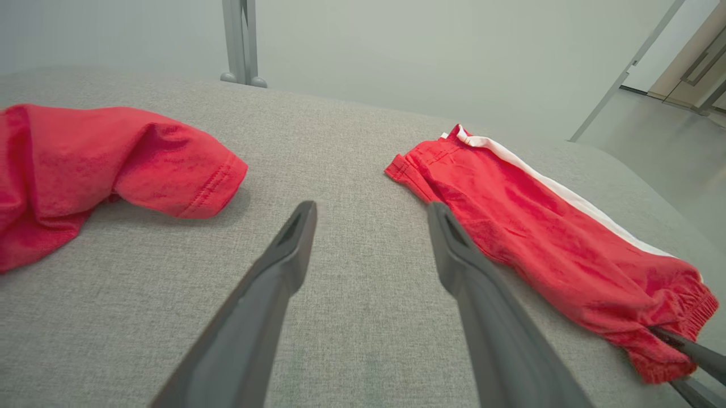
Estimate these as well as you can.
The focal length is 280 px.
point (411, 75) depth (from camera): 66.5 cm.
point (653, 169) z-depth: 160.1 cm.
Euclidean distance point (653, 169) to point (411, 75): 188.3 cm.
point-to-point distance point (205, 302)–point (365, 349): 10.3 cm.
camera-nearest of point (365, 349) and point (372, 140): Point (365, 349).
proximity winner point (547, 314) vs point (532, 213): Point (547, 314).
